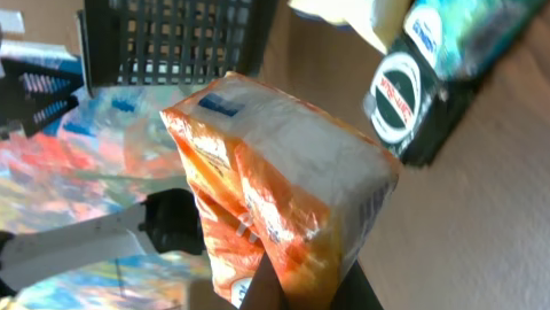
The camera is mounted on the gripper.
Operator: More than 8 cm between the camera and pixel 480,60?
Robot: Yes
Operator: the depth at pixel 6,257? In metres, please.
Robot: 0.530
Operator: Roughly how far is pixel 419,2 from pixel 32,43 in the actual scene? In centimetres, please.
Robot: 96.1
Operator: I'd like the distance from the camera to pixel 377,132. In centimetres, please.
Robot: 24.9
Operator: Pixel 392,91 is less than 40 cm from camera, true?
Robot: Yes
